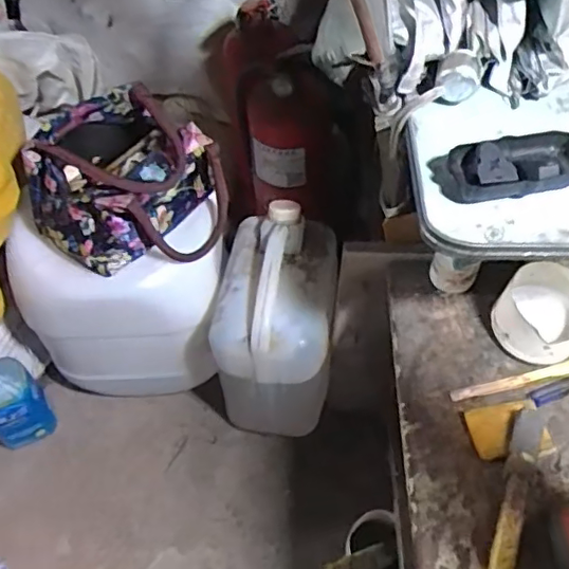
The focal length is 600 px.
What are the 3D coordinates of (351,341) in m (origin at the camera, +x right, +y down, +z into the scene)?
(0.091, 0.077, 0.818)

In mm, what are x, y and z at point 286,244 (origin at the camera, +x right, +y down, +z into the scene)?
(2, -53, 807)

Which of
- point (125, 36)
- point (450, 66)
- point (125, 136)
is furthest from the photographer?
point (125, 36)

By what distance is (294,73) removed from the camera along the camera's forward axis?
0.827 meters

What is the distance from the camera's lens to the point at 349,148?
883mm

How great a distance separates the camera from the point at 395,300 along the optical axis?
2.175ft

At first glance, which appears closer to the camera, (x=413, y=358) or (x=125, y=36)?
(x=413, y=358)

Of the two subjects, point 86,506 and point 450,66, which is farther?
point 86,506

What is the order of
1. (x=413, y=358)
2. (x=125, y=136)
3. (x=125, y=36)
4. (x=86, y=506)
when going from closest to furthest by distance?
(x=413, y=358) → (x=125, y=136) → (x=86, y=506) → (x=125, y=36)

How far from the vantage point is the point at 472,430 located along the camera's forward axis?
22.27 inches

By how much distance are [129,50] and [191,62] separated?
0.358 feet

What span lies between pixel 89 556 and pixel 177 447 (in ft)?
0.640

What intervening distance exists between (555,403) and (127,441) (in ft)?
2.142

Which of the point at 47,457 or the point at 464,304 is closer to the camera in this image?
the point at 464,304

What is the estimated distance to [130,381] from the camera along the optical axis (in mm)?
949

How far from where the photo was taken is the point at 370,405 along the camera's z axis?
936mm

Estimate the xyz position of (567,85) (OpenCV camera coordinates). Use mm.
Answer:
(273, -192, 583)

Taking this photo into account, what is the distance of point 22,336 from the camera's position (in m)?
0.959

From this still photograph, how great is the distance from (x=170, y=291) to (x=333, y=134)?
0.326m

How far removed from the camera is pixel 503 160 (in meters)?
0.493

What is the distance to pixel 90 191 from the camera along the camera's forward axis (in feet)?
2.321

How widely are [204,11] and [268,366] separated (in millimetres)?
656

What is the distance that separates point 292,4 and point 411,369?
791 mm
